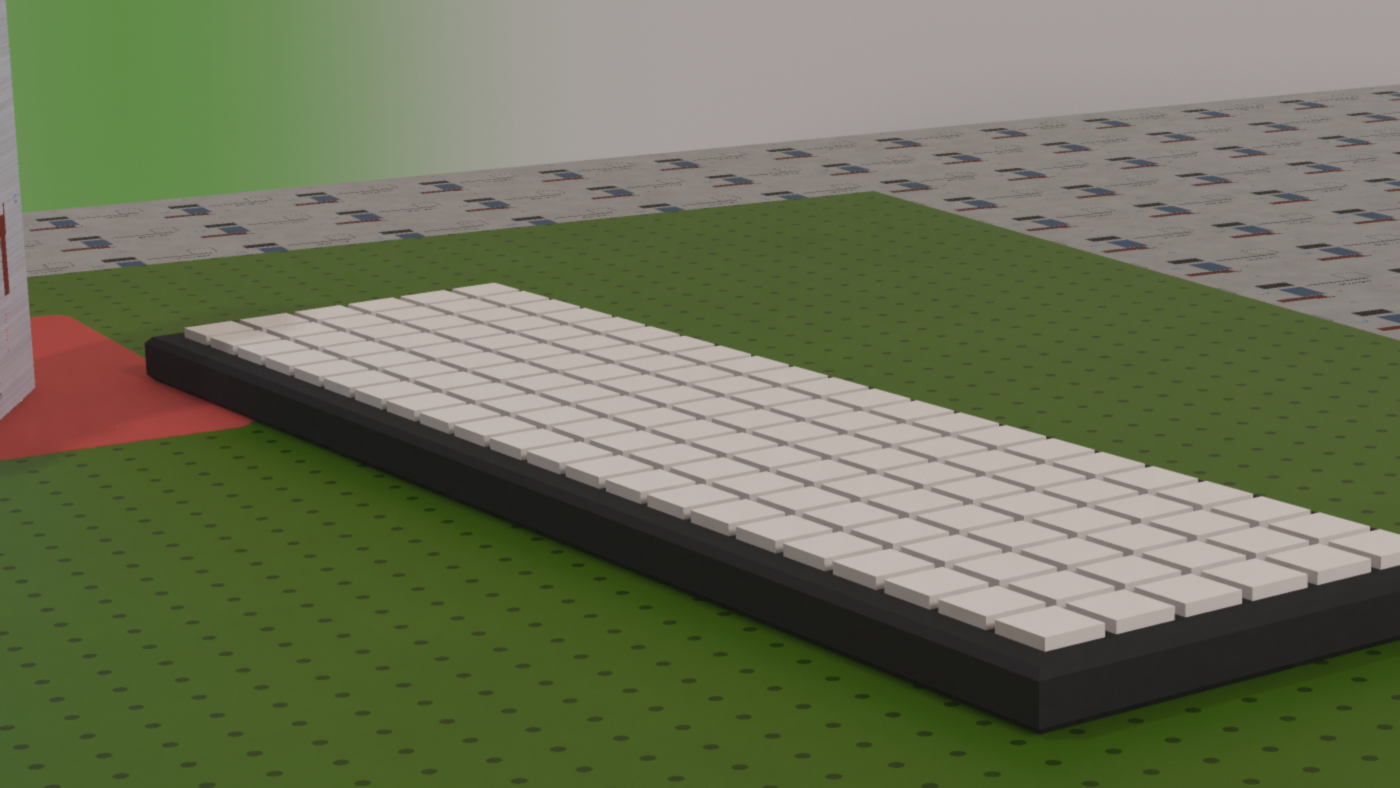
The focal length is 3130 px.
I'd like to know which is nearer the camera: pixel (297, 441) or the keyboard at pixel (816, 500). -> The keyboard at pixel (816, 500)
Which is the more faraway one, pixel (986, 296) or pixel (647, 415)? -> Pixel (986, 296)
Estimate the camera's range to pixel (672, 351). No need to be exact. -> 0.92 m
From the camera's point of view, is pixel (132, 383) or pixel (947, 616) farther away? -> Pixel (132, 383)
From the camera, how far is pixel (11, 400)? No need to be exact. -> 0.94 m
